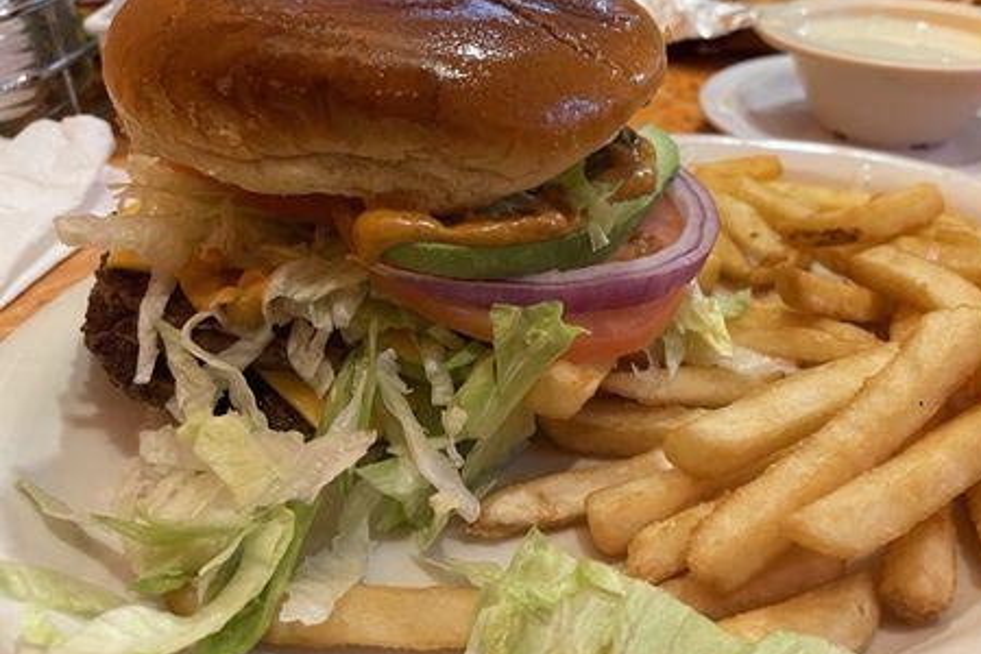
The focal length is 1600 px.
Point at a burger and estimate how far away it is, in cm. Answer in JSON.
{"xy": [386, 206], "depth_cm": 34.0}
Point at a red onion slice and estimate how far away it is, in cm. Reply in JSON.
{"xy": [598, 275], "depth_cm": 35.4}
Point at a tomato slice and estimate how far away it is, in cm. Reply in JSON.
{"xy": [583, 349], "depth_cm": 35.2}
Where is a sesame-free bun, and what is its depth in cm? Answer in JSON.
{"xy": [376, 62], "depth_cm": 32.2}
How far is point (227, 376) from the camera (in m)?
0.346
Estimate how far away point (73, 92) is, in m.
0.570
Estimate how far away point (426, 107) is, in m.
0.324
